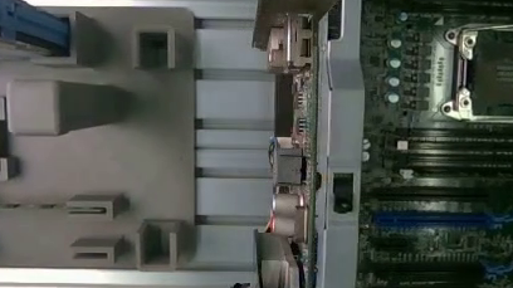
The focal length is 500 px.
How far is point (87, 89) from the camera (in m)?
0.316
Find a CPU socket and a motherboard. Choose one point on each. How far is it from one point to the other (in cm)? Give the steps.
CPU socket: at (504, 63), depth: about 38.1 cm
Motherboard: at (511, 193), depth: about 39.6 cm
Gap across the image: about 10.2 cm
Depth gap = 39.6 - 38.1 = 1.5 cm
Distance = sqrt(gap across the image^2 + depth gap^2) = sqrt(10.2^2 + 1.5^2) = 10.3 cm
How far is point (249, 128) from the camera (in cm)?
40.5
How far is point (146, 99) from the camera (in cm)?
39.5
